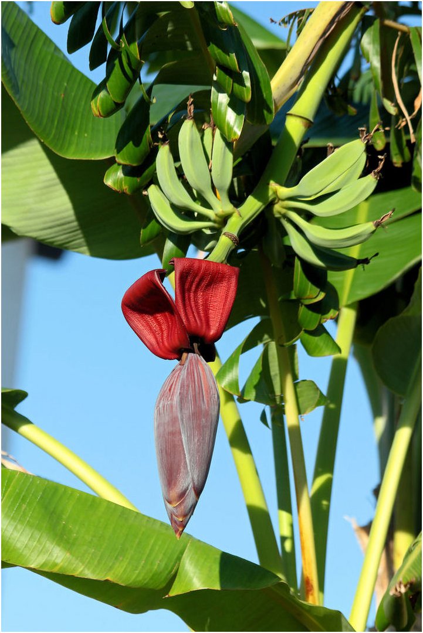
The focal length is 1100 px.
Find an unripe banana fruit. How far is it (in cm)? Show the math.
Location: (196, 163)
Opposite edges: (183, 123), (216, 213)
Size in the image = √((216 - 183)² + (213 - 123)²) = 96 px
Actual size ≈ 11.8 cm
Depth = focal length · actual size / size in the image = 1100 · 11.8 / 96 = 135.2 cm
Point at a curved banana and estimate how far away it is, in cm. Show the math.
Location: (336, 198)
Opposite edges: (281, 206), (376, 183)
Size in the image = √((376 - 281)² + (206 - 183)²) = 98 px
Actual size ≈ 12.5 cm
Depth = focal length · actual size / size in the image = 1100 · 12.5 / 98 = 140.3 cm
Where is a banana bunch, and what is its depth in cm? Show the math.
Location: (326, 203)
Opposite edges: (308, 262), (358, 139)
Size in the image = √((358 - 308)² + (262 - 139)²) = 133 px
Actual size ≈ 17.2 cm
Depth = focal length · actual size / size in the image = 1100 · 17.2 / 133 = 142.3 cm
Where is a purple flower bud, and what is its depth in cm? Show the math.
Location: (185, 435)
Opposite edges: (177, 537), (192, 353)
Size in the image = √((192 - 177)² + (537 - 353)²) = 185 px
Actual size ≈ 18.5 cm
Depth = focal length · actual size / size in the image = 1100 · 18.5 / 185 = 110.0 cm
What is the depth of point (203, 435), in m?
1.099
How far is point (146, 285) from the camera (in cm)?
114.4
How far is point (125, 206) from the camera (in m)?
1.974
